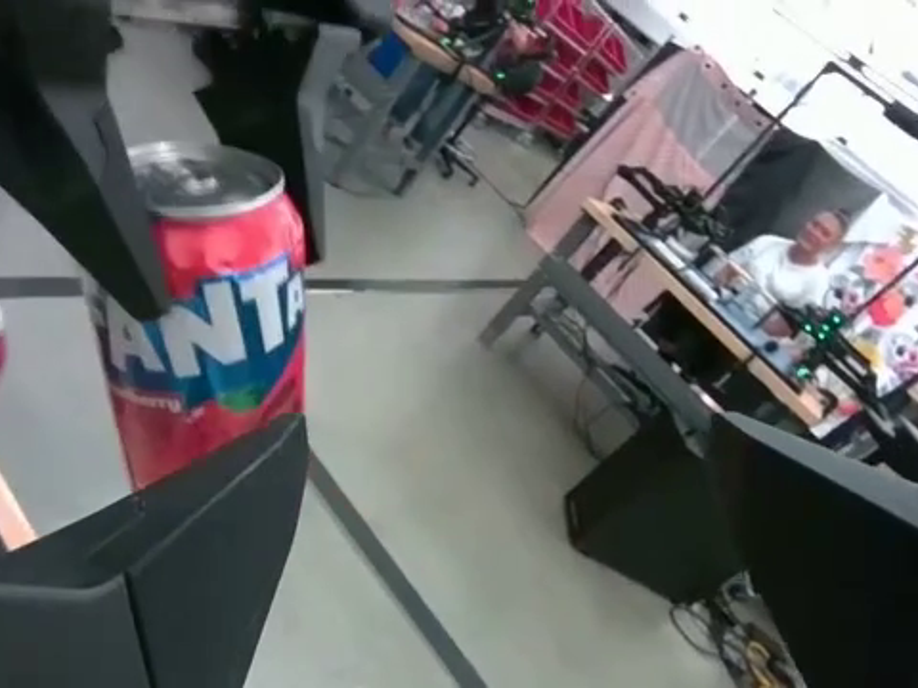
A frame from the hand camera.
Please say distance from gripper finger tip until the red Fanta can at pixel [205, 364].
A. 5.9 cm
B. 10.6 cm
B
